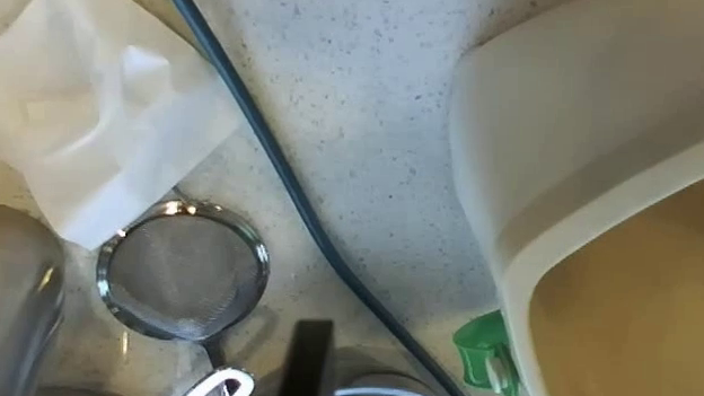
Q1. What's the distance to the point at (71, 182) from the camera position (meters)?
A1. 0.433 m.

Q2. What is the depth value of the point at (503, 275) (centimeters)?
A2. 30.5 cm.

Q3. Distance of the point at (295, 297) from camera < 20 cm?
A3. No.

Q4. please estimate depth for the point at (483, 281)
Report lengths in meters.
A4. 0.572 m.

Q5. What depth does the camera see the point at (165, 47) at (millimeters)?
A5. 425 mm.

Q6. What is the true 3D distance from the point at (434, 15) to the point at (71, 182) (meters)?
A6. 0.213 m.

